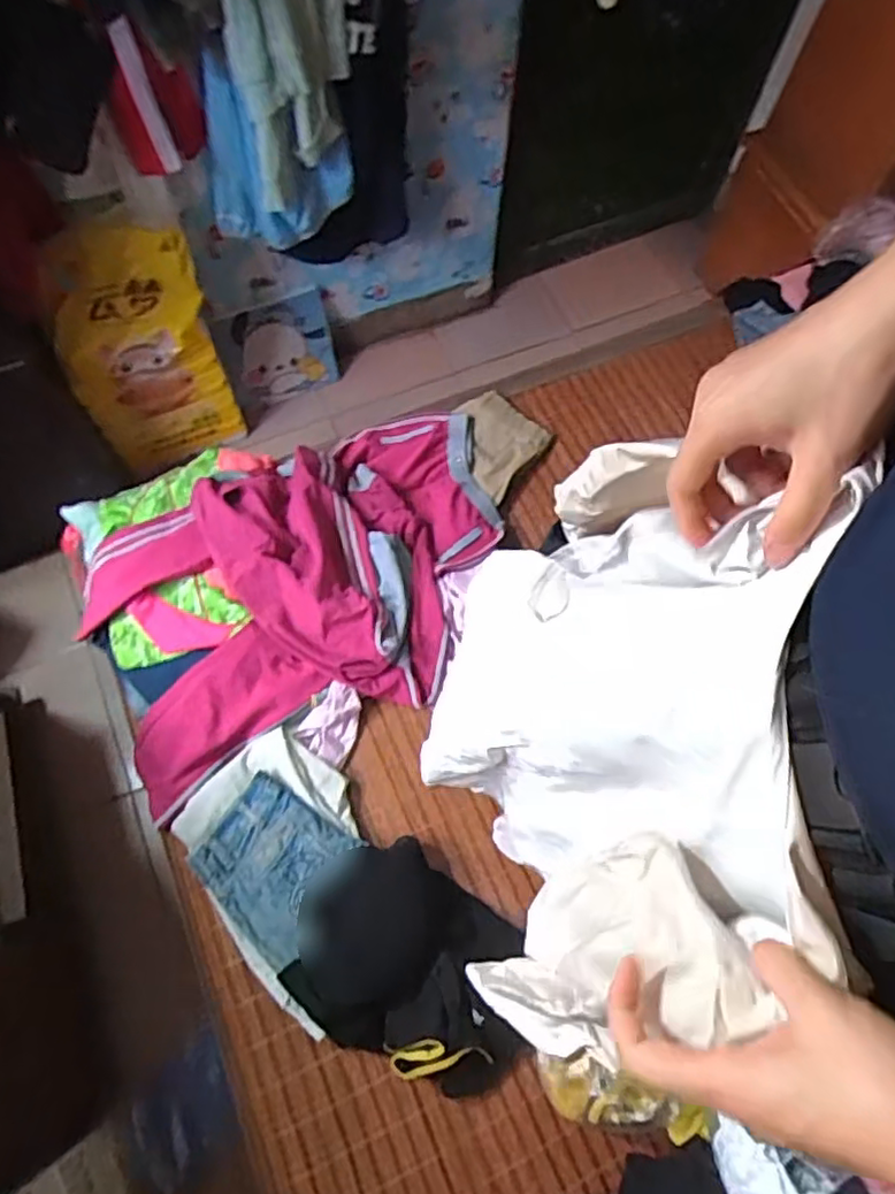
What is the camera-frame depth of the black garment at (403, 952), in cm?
108.6
